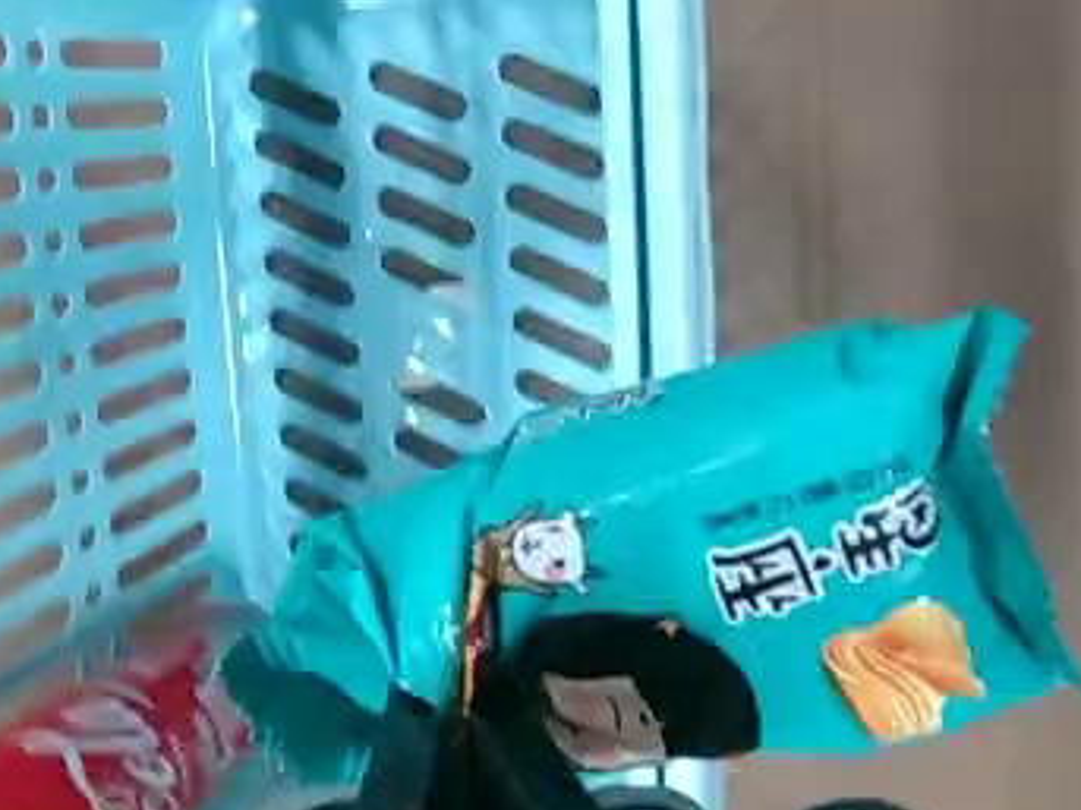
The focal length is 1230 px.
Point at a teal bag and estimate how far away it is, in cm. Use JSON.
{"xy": [751, 553], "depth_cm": 13.5}
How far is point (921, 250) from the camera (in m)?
0.395
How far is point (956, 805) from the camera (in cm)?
42.3
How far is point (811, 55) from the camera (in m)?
0.394
